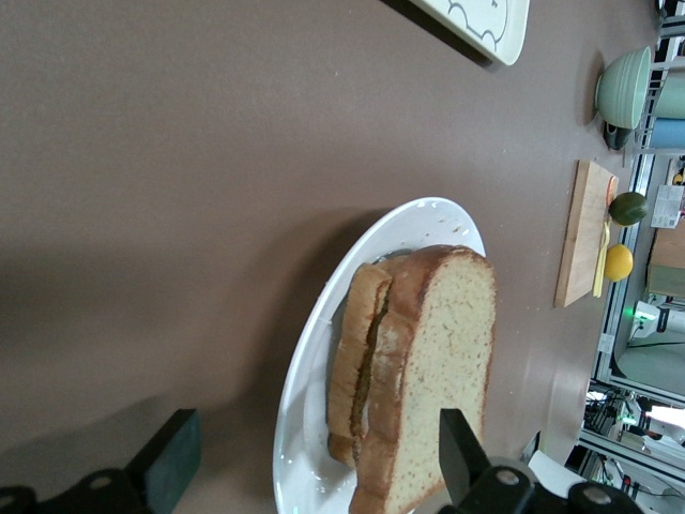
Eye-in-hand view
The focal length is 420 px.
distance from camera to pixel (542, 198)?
51.8 centimetres.
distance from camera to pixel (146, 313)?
15.3 centimetres.
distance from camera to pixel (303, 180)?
20.2 centimetres.
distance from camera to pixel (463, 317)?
22.9 centimetres.
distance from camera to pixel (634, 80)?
61.8 centimetres.
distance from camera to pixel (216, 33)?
15.6 centimetres.
